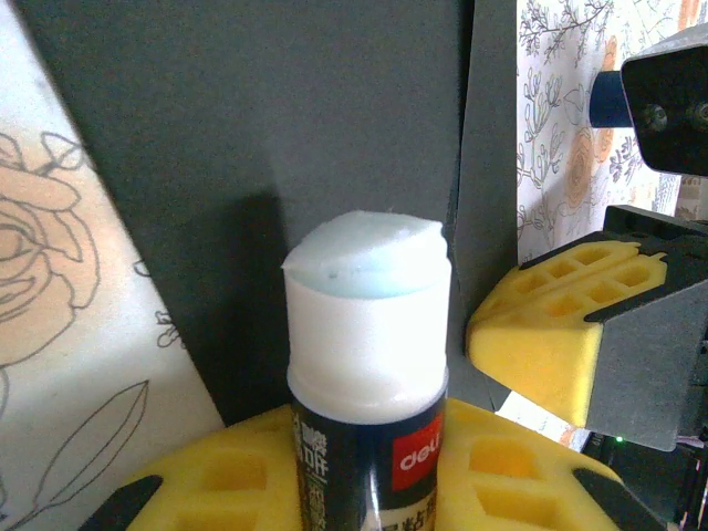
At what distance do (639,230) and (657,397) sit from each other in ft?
0.231

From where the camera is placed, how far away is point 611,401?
0.125 m

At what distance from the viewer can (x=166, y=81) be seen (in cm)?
6.1

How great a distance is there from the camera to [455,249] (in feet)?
0.424

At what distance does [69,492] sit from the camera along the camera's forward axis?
6.3cm

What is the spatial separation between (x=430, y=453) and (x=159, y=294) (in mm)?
48

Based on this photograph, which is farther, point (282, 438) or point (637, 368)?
point (637, 368)

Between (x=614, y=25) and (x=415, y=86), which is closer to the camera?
(x=415, y=86)

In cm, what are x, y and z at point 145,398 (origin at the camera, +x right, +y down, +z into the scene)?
(-3.4, 2.1, 6.8)

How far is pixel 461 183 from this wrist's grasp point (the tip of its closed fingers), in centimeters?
7.1

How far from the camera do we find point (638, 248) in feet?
0.467

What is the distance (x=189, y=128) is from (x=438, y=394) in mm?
54

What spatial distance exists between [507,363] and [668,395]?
0.152 ft

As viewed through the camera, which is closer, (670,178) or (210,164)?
(210,164)

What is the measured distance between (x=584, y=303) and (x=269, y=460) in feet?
0.336

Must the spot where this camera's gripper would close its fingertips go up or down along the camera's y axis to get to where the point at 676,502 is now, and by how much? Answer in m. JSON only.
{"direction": "down", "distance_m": 0.152}

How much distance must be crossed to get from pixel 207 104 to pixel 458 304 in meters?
0.099

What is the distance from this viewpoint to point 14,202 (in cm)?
5.1

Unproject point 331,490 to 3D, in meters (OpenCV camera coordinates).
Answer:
(-0.004, 0.033, 0.064)

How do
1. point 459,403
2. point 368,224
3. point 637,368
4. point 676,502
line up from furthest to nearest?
point 676,502 > point 637,368 > point 459,403 > point 368,224

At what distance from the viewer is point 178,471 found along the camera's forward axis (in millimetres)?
66

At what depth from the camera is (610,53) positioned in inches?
8.05

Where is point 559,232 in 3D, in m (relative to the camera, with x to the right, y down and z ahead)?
(0.094, -0.016, 0.200)

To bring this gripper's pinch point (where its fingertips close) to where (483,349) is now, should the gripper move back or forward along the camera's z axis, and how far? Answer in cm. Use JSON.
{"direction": "forward", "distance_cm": 4.6}

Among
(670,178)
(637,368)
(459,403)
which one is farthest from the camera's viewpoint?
(670,178)

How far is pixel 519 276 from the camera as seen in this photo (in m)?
0.157

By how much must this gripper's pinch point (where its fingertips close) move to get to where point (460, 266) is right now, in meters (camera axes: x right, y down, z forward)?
(0.030, -0.034, 0.039)
